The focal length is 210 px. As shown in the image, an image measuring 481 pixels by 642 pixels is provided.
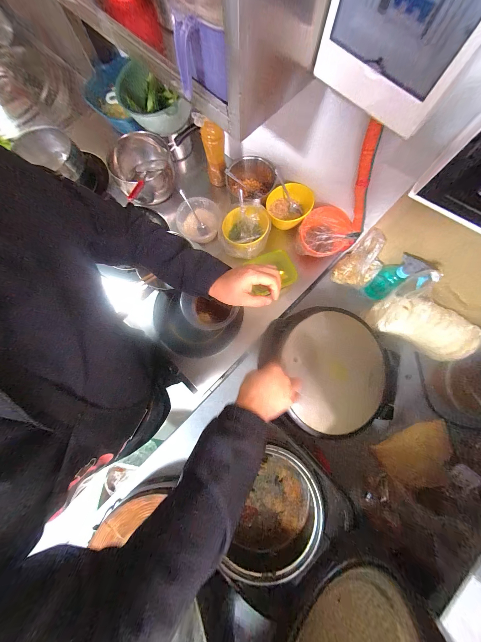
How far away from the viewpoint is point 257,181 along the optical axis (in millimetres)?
707

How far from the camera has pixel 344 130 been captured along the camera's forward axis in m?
0.417

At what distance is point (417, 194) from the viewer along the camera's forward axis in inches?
12.55

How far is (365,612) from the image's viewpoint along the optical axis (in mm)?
262

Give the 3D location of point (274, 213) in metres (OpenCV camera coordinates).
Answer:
(0.112, -0.350, 0.677)

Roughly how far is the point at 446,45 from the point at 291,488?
2.406 ft

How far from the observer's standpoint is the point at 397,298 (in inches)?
22.07

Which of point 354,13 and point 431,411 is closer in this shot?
point 354,13

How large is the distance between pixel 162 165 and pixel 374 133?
60.7 centimetres

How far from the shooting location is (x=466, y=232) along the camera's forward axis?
44.0cm

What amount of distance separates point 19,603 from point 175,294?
0.573 meters

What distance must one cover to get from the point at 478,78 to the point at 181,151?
74.2cm

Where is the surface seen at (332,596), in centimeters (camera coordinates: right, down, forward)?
(14.1, 42.3, 31.9)

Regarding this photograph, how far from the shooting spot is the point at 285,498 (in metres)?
0.452

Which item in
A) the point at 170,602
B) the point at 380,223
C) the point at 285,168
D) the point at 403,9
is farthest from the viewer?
the point at 285,168

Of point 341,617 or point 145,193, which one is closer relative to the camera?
point 341,617

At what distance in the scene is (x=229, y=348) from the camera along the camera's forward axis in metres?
1.003

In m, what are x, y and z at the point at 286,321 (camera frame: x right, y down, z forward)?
(0.113, 0.001, 0.508)

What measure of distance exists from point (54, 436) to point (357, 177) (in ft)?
2.279

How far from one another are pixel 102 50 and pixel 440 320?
3.953 feet

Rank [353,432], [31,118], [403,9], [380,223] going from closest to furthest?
[403,9] → [353,432] → [380,223] → [31,118]

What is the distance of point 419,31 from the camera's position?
0.261 meters

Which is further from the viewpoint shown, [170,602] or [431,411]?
[431,411]
